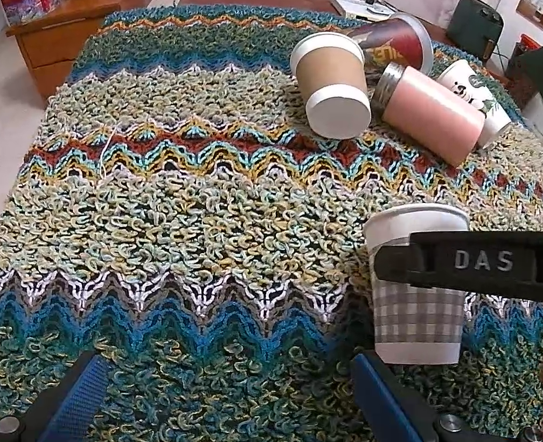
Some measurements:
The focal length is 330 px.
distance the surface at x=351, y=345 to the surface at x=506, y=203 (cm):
24.2
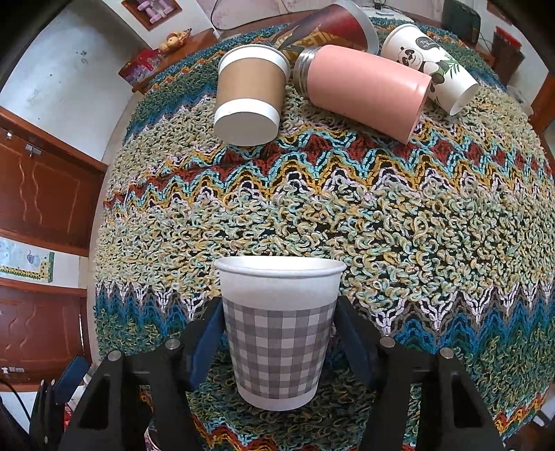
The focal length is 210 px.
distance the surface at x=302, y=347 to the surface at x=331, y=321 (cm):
2.0
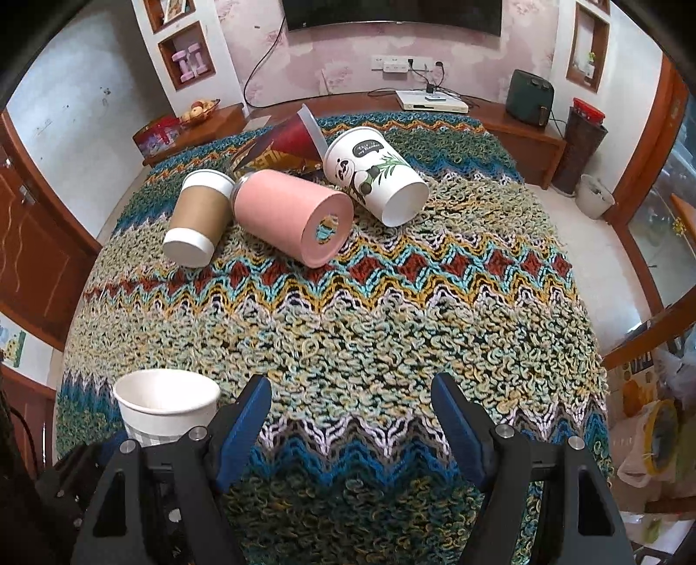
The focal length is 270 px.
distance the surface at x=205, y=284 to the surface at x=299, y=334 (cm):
11.3
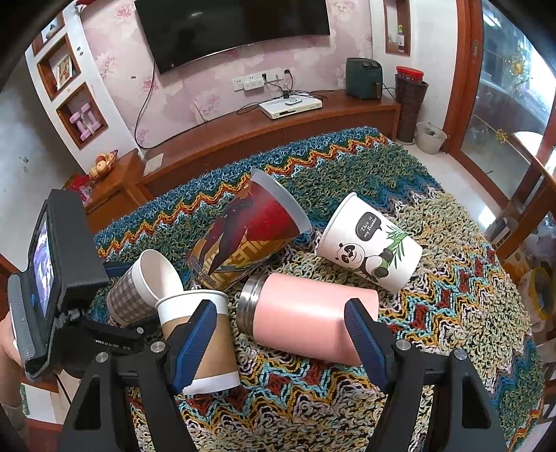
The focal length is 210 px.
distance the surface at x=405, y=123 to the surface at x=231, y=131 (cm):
123.6
